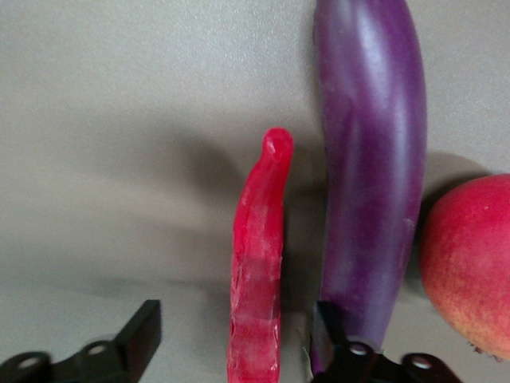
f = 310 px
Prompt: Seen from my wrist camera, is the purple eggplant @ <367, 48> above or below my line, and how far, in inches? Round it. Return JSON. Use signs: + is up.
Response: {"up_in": 5}

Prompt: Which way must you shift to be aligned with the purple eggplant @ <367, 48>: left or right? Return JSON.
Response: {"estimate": "right"}

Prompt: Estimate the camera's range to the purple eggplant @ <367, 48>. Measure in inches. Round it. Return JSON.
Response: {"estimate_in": 4}

